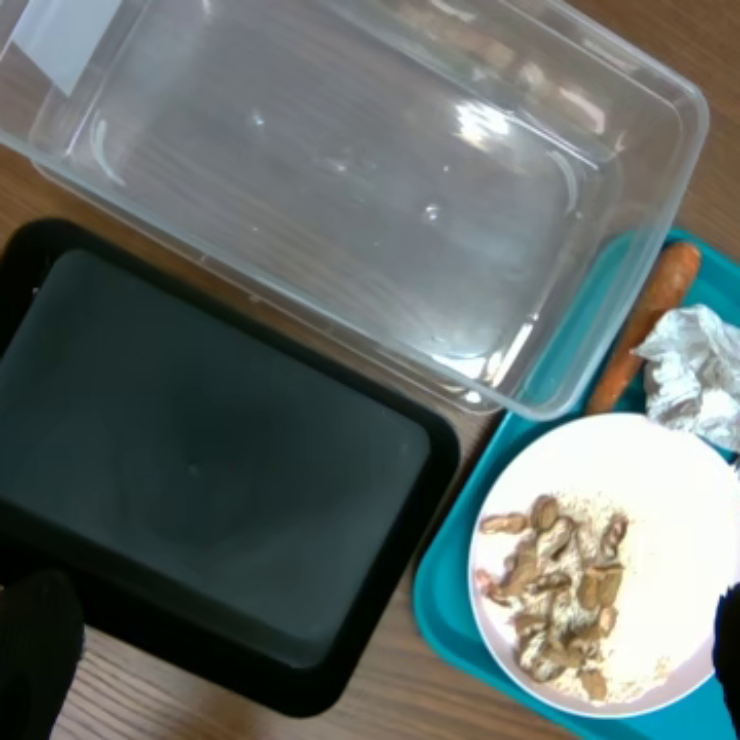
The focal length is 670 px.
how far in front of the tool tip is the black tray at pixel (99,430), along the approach 10.2 inches
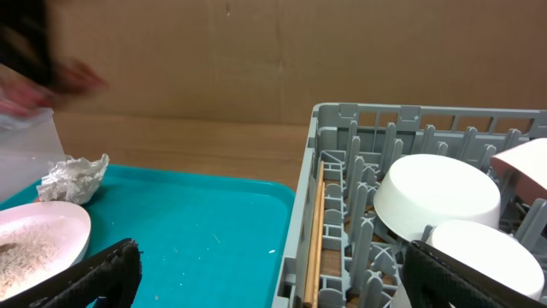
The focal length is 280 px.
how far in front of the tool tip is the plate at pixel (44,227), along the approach 7.8 inches
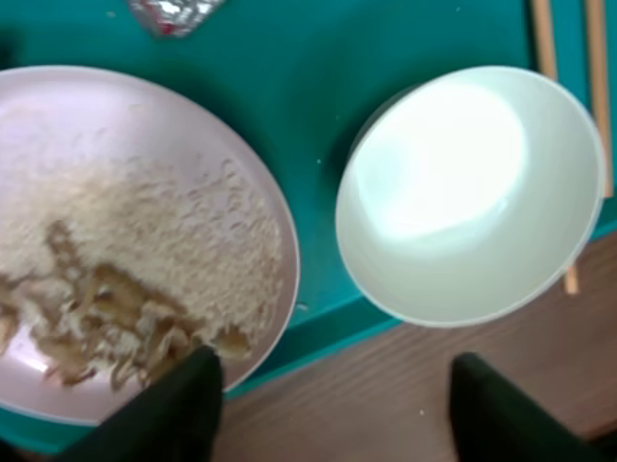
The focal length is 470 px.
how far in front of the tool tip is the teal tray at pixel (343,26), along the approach 5.9 inches
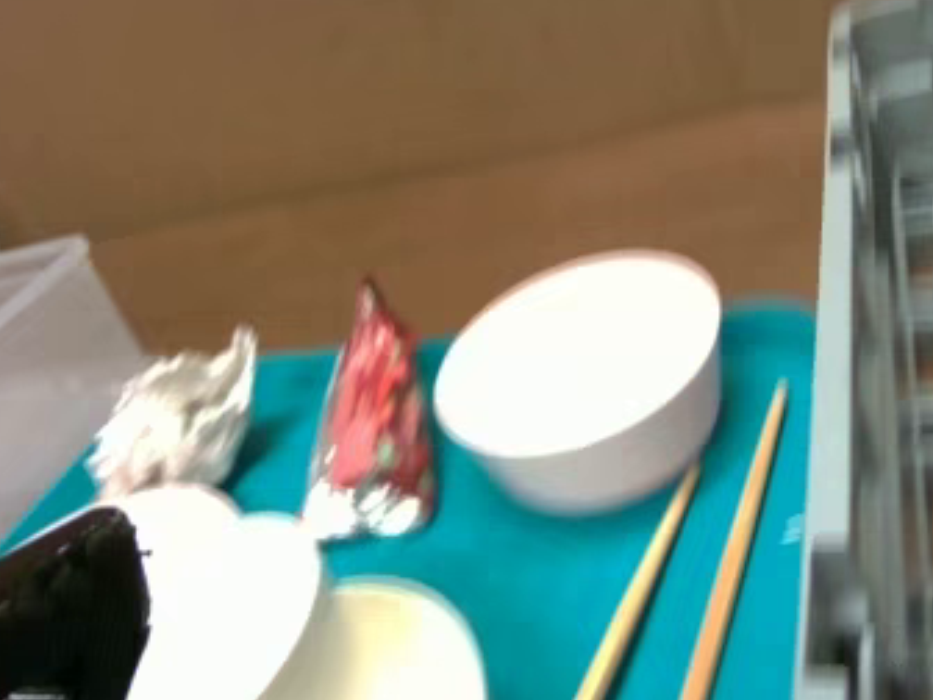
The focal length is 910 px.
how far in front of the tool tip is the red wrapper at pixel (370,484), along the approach 8.4 inches
